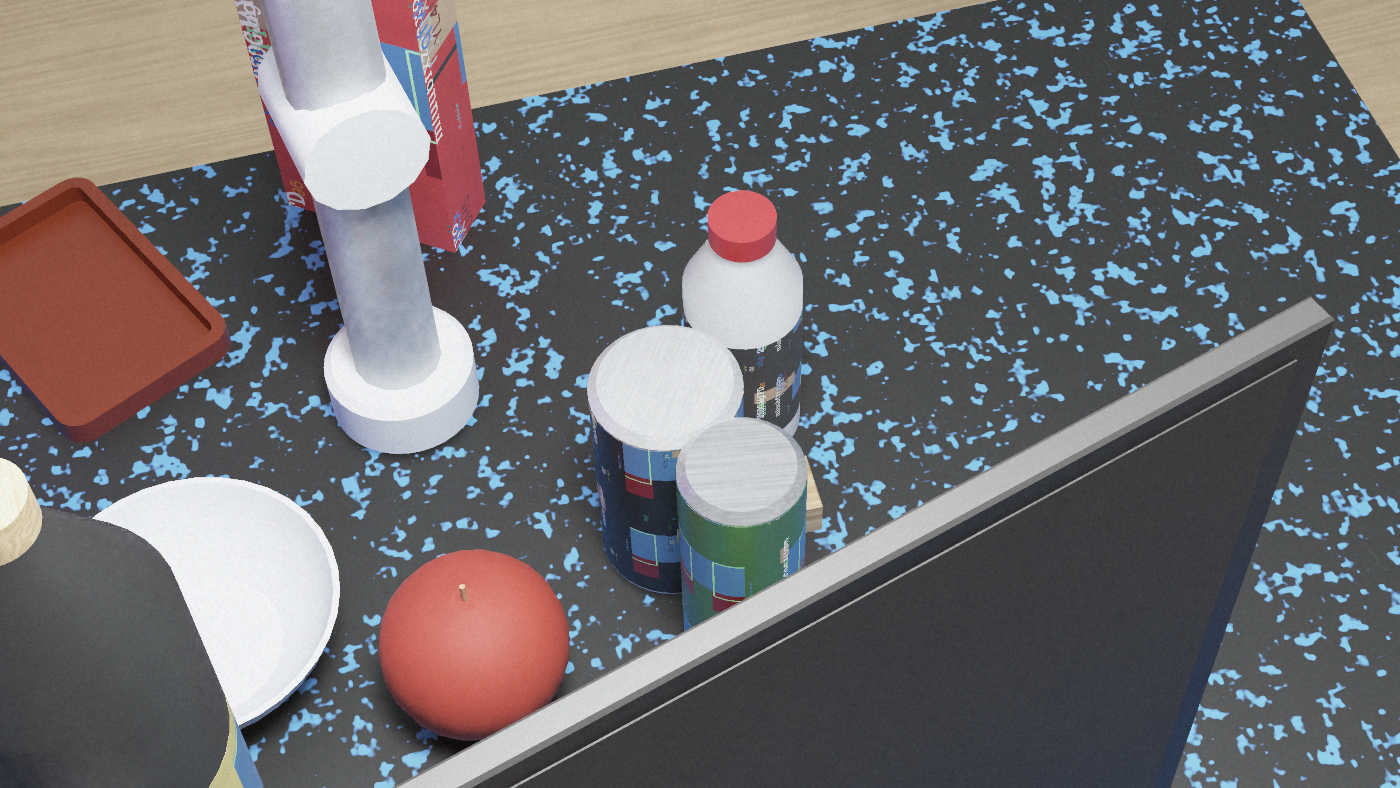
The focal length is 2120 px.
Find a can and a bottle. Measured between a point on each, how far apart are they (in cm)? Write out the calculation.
Can: at (738, 513), depth ≈ 83.5 cm
Bottle: at (750, 303), depth ≈ 92.6 cm
Offset in the image plane ≈ 8.7 cm
Depth offset = 92.6 - 83.5 = 9.1 cm
Distance = sqrt(offset in the image plane^2 + depth offset^2) = sqrt(8.7^2 + 9.1^2) = 12.6 cm
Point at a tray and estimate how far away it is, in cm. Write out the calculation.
Location: (96, 312)
Edges: (11, 374), (156, 248)
Apparent size = sqrt((156 - 11)^2 + (374 - 248)^2) = 192 px
Real size ≈ 9.8 cm
Depth = focal length * real size / apparent size = 2120 * 9.8 / 192 = 108.2 cm
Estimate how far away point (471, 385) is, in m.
1.015
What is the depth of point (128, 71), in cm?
212.5
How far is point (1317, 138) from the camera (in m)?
1.128
